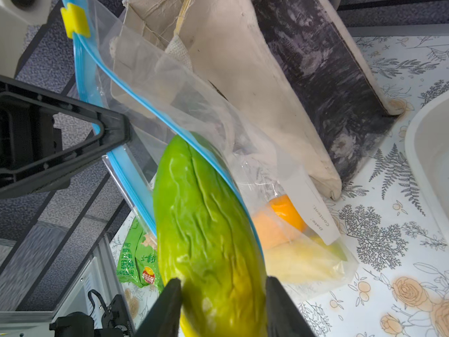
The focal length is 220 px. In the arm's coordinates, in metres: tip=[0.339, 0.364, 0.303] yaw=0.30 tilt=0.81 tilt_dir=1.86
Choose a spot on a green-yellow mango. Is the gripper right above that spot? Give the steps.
Green-yellow mango: pixel (202, 210)
Going straight down, the gripper lands at: (221, 289)
Offset right in the image ~ -0.009 m
Offset up in the image ~ 0.031 m
Image right, in the arm's axes = (cos(yaw), sin(yaw)) = (cos(0.30), sin(0.30)) = (0.955, 0.296)
Image up, in the arm's axes = (-sin(yaw), cos(yaw)) = (-0.296, 0.955)
Move = offset right * image right + offset up * image up = -0.009 * (0.955, 0.296) + 0.031 * (-0.296, 0.955) = (-0.018, 0.027) m
Target = tip + move = (0.339, 0.364) + (-0.018, 0.027) = (0.321, 0.391) m
Distance to move = sqrt((-0.018)**2 + 0.027**2) = 0.032 m
Lined up (within 0.02 m)? 0.032 >= 0.02, so no
